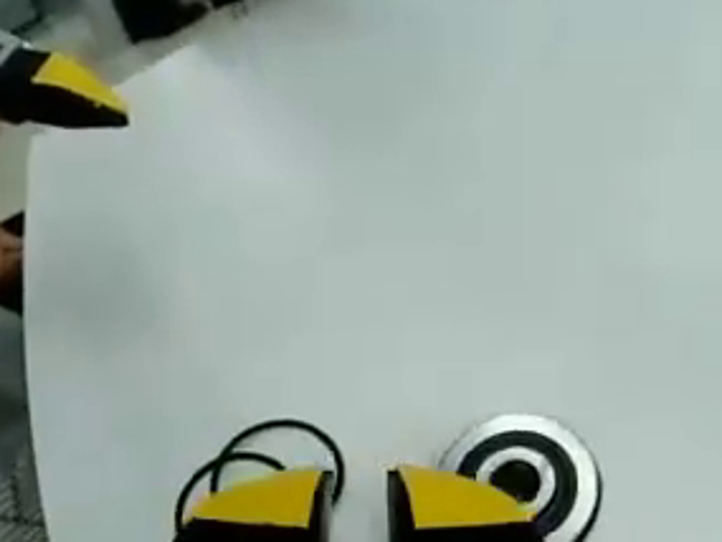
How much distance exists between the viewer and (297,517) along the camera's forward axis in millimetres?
95

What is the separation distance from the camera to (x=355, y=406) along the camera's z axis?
0.557ft

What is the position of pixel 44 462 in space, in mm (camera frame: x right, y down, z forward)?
(-129, 83, 184)

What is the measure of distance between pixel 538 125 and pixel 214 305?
0.168 meters

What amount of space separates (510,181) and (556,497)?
0.458 ft

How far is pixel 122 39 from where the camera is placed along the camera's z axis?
3183mm

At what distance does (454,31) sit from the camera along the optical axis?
331mm

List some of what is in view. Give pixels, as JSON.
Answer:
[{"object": "rings", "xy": [262, 459]}]

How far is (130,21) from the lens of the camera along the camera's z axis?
3.058m

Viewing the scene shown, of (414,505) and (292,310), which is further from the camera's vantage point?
(292,310)

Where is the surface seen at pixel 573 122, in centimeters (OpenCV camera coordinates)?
(10.1, -6.7, 23.1)

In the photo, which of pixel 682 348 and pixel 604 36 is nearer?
pixel 682 348

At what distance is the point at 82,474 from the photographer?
177 millimetres

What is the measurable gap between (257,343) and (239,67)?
10.89 inches

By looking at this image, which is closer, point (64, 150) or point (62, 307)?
point (62, 307)

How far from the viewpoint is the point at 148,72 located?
467 millimetres

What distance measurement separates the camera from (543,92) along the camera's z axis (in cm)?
25.4

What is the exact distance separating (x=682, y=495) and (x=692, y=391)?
0.108 ft
